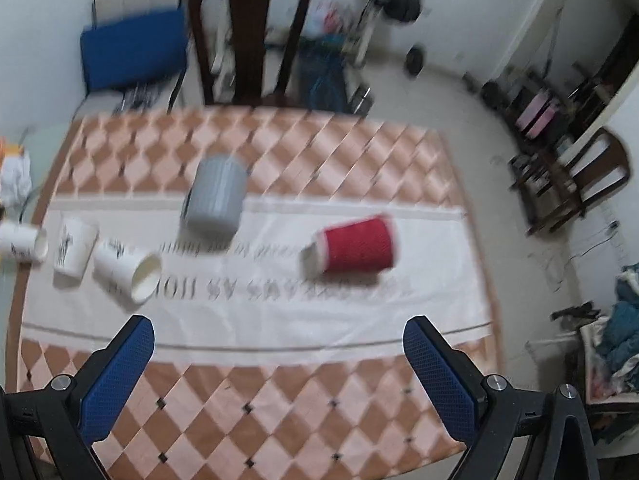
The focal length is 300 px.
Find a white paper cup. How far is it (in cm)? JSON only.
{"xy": [131, 270], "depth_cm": 34.8}
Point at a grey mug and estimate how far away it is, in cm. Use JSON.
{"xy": [212, 208], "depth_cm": 39.6}
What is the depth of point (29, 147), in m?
0.50
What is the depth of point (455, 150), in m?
1.73
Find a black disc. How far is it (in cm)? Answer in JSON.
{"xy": [416, 57], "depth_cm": 194.0}
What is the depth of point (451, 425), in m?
0.07
